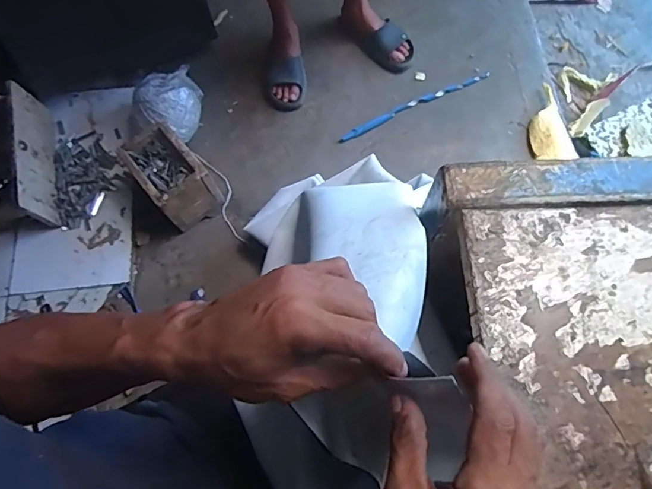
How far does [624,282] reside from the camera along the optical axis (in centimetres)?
44.7

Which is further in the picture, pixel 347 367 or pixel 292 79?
pixel 292 79

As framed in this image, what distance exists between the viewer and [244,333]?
277 millimetres

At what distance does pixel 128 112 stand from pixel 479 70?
39.61 inches

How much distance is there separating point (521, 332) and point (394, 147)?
3.184 feet

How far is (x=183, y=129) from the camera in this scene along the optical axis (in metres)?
1.241

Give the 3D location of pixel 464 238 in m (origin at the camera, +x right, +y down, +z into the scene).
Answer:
(0.138, -0.006, 0.465)

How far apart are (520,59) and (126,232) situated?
4.000 feet

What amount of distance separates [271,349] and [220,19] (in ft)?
4.718

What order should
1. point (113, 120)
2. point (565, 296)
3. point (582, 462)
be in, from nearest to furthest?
point (582, 462), point (565, 296), point (113, 120)

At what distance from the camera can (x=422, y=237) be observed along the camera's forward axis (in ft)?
1.542

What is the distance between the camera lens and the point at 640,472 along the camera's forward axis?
389 millimetres

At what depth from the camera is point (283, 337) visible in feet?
0.882

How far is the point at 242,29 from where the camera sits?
1453mm

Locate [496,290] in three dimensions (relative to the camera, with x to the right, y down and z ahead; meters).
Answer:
(0.163, 0.044, 0.444)

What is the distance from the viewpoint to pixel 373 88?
4.479ft

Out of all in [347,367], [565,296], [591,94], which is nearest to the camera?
[347,367]

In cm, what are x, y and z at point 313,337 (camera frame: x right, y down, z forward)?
(-0.7, 5.3, 26.9)

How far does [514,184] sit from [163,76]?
1046mm

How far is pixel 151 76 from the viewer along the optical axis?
1238mm

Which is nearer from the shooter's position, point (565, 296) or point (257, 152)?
point (565, 296)

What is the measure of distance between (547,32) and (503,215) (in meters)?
1.433

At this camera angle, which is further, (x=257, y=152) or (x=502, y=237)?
(x=257, y=152)
